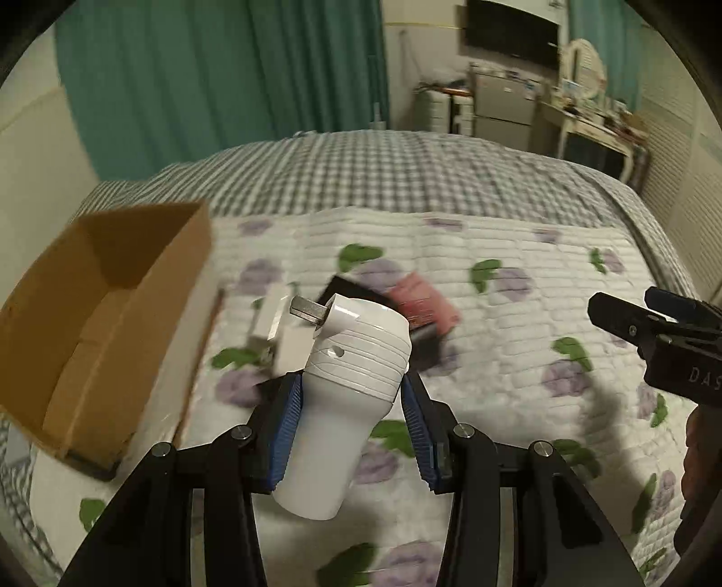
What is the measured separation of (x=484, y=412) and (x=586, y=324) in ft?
0.497

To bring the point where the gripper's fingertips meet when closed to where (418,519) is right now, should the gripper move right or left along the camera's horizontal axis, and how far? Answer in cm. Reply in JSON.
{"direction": "right", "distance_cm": 3.8}

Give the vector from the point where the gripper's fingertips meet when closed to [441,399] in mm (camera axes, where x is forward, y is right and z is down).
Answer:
(66, 70, 34)

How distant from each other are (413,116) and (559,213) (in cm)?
183.4

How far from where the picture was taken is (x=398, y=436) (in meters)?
0.172

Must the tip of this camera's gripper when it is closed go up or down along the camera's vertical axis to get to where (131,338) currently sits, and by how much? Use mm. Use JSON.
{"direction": "up", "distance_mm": 20}

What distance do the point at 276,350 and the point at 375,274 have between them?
0.119 m

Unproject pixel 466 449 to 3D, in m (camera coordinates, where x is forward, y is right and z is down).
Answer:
(0.066, 0.032, 0.039)

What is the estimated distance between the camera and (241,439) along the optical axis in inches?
2.81

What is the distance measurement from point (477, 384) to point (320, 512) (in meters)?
0.155

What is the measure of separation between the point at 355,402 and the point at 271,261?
21.5 centimetres

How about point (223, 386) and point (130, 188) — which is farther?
point (130, 188)

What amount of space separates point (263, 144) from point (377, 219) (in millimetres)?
353

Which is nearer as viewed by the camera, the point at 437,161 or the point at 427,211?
the point at 427,211

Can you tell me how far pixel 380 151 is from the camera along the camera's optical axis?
1.224 feet

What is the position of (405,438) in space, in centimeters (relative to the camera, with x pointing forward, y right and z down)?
(17.0, 3.7, 8.6)

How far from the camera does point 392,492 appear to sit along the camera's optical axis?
0.438ft

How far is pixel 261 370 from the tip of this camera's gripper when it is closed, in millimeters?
115

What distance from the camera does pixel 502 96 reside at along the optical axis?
3.605ft

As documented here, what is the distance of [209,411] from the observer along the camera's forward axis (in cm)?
18.6

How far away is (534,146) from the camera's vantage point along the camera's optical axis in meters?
1.435

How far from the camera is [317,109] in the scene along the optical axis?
1.694 meters

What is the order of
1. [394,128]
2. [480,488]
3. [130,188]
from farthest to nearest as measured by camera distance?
[394,128] → [130,188] → [480,488]

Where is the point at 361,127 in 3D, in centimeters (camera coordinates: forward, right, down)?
(180.4, 8.2, -139.3)

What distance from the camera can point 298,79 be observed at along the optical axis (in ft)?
4.920

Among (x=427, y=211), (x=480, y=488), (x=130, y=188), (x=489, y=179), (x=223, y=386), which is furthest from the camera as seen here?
(x=130, y=188)
